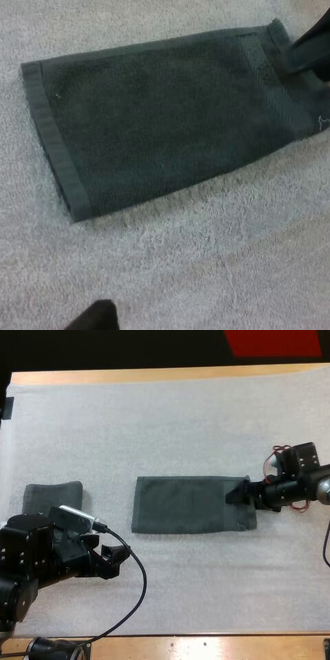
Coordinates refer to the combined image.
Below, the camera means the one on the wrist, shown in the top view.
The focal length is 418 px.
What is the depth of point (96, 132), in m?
0.348
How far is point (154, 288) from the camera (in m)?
0.334
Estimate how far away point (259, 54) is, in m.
0.443
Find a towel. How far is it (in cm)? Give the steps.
Pixel: (179, 113)
Opposite edges: (165, 40), (211, 177)
Size in the image = √((211 - 165)² + (177 - 40)²) = 145 px
Actual size ≈ 14.4 cm
Depth = focal length · actual size / size in the image = 418 · 14.4 / 145 = 41.5 cm
